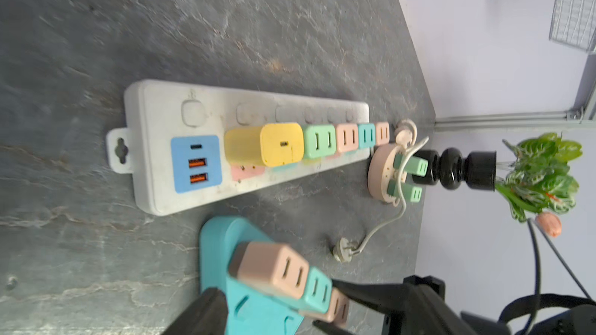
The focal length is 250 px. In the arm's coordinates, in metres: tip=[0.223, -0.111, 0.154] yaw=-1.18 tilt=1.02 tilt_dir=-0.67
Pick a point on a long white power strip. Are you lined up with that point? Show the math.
Long white power strip: at (180, 117)
Where the gripper would land, going straight down: (313, 300)
Error right in the picture ≈ 0.009 m, ignoring height (the point only appears left of the landing spot because of the viewpoint)
Error up in the picture ≈ 0.072 m
Picture right, in the arm's axes = (cos(yaw), sin(yaw)) = (cos(-1.18), sin(-1.18)) = (0.381, -0.925)
Picture up, in the arm's axes = (-sin(yaw), cos(yaw)) = (0.925, 0.381)
Move = error right × picture right + error up × picture up = 0.009 × (0.381, -0.925) + 0.072 × (0.925, 0.381) = (0.070, 0.019) m
Goal = tip + move = (0.223, -0.111) + (0.070, 0.019) = (0.293, -0.092) m
Length of the move = √(0.070² + 0.019²) = 0.073 m
Lined up (within 0.02 m)? 0.073 ≥ 0.02, so no
